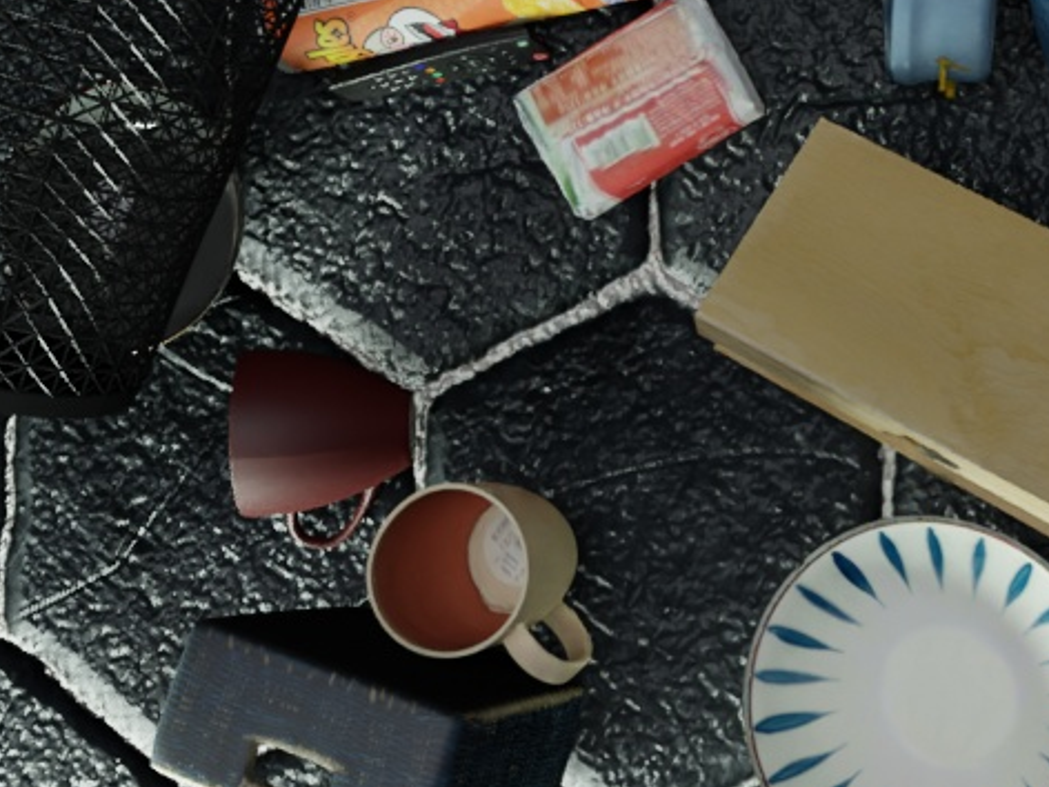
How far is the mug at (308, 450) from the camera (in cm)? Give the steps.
Edges: (319, 353), (319, 550)
Actual span across the line of sight: about 10.4 cm
Span in pixels = 550 - 353 = 197 px
Focal length: about 2040 px
Distance = focal length * actual span / span in pixels = 2040 * 10.4 / 197 = 107.7 cm
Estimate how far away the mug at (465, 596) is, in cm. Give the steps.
Edges: (366, 578), (575, 578)
Actual span across the line of sight: about 10.4 cm
Span in pixels = 575 - 366 = 209 px
Distance = focal length * actual span / span in pixels = 2040 * 10.4 / 209 = 101.5 cm
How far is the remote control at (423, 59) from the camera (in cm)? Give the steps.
Edges: (326, 88), (538, 42)
Actual span across the line of sight: about 11.7 cm
Span in pixels = sqrt((538 - 326)^2 + (88 - 42)^2) = 217 px
Distance = focal length * actual span / span in pixels = 2040 * 11.7 / 217 = 110.0 cm
